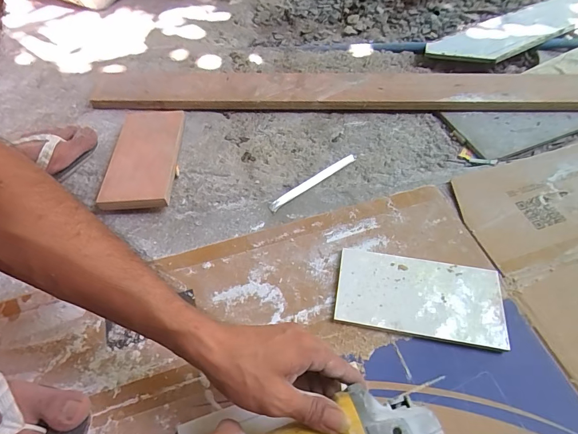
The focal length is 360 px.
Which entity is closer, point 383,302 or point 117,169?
point 383,302

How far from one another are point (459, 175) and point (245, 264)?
375 millimetres

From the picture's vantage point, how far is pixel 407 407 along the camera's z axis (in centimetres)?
32.1

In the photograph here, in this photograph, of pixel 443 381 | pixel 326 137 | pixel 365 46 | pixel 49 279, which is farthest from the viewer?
pixel 365 46

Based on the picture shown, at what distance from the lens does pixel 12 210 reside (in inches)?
10.44

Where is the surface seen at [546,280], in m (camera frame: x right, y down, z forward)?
(0.332, 0.082, 0.460)

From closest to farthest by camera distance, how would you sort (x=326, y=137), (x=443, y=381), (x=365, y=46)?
(x=443, y=381) → (x=326, y=137) → (x=365, y=46)

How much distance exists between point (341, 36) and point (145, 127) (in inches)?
21.24

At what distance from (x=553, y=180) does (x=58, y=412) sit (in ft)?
2.346

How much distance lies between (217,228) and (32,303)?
0.819 ft

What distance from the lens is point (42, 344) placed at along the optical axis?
0.425 m

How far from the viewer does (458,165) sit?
24.12 inches

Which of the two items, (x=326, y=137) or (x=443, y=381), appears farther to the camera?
(x=326, y=137)

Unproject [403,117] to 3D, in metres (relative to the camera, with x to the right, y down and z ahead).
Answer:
(0.217, -0.189, 0.675)

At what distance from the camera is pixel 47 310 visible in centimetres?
44.7

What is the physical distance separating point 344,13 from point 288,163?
0.568 meters

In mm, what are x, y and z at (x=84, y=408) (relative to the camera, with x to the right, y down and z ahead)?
(-208, 195, 364)

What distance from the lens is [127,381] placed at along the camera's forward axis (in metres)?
0.402

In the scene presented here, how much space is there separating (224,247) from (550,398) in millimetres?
418

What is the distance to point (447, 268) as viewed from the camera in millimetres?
465

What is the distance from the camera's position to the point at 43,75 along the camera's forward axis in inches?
29.18

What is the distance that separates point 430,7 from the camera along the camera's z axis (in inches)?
37.48

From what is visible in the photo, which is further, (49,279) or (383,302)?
(383,302)
